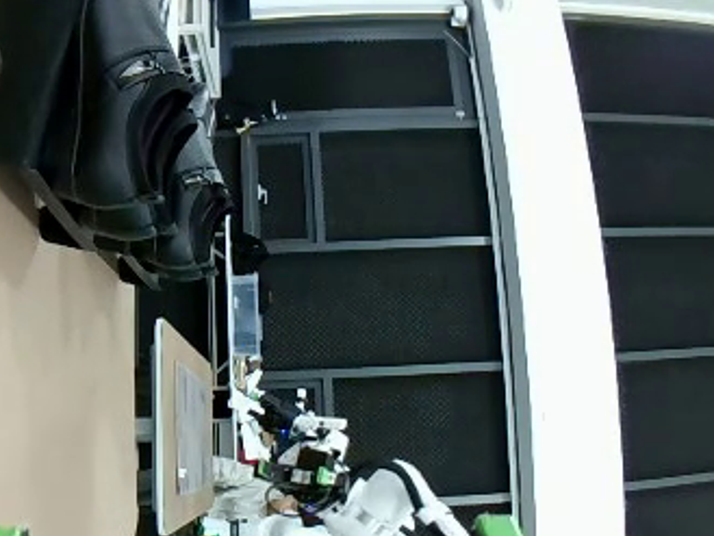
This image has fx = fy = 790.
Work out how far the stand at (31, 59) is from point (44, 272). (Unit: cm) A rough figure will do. around 28cm
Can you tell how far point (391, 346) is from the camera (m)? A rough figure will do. around 4.76m
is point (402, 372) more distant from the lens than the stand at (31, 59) yes
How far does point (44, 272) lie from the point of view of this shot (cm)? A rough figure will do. around 80cm
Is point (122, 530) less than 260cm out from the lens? yes
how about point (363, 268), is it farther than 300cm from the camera yes
